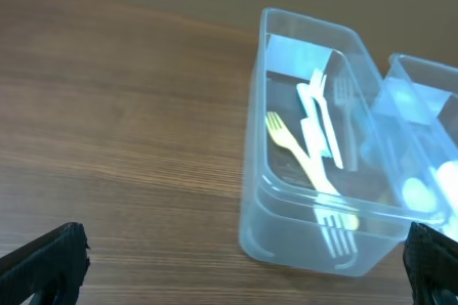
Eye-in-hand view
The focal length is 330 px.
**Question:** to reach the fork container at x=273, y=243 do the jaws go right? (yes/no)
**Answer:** yes

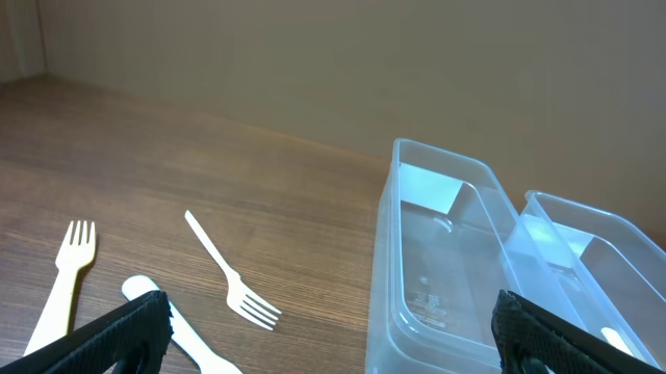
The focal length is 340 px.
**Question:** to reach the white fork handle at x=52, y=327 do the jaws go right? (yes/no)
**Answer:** no

